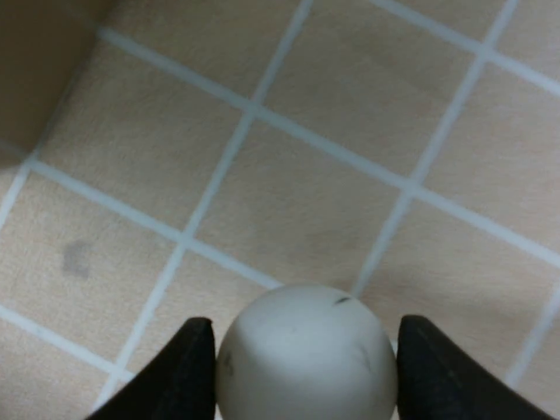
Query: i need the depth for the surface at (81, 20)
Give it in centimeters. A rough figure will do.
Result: 12cm.
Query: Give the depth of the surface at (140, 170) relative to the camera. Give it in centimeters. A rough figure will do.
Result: 15cm.
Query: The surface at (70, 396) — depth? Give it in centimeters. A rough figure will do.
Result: 15cm.
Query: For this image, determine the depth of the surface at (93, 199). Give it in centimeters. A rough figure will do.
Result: 15cm.
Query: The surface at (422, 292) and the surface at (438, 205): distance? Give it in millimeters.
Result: 24mm.
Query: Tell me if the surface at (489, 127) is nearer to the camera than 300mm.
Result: Yes.
